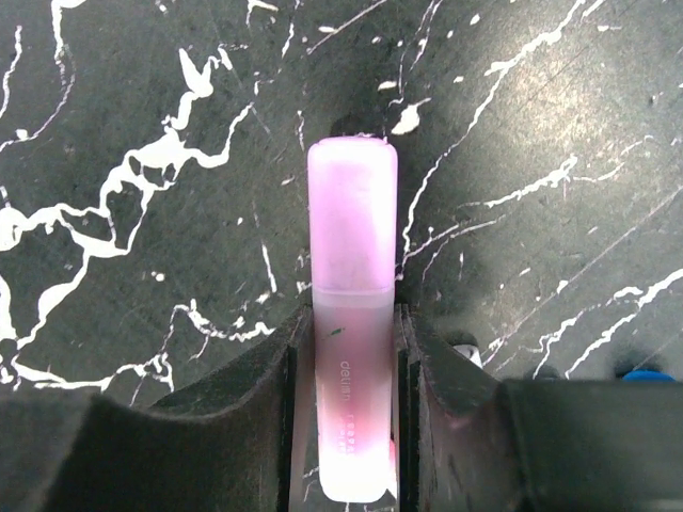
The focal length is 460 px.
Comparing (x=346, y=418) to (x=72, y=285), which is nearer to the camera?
(x=346, y=418)

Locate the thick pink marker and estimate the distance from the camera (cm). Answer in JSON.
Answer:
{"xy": [352, 368], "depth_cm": 13.3}

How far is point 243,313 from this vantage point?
0.17 m

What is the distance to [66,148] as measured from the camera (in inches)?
6.10

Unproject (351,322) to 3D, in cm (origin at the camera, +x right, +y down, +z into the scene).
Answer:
(0.3, 1.9, 12.9)

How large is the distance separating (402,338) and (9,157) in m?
0.14

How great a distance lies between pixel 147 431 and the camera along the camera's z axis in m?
0.04

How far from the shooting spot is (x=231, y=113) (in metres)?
0.14

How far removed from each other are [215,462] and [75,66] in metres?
0.14

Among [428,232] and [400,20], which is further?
[428,232]

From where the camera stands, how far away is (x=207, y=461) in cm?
5.1

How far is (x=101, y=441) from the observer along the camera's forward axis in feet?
0.12

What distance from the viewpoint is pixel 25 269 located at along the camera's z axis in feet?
0.59

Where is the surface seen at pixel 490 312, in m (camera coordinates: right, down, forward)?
(0.049, 0.018, 0.147)

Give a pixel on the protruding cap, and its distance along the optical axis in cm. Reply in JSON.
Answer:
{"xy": [352, 213], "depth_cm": 12.0}

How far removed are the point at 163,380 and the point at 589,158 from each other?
17.0cm

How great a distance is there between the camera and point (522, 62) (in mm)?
117

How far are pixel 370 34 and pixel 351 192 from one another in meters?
0.04
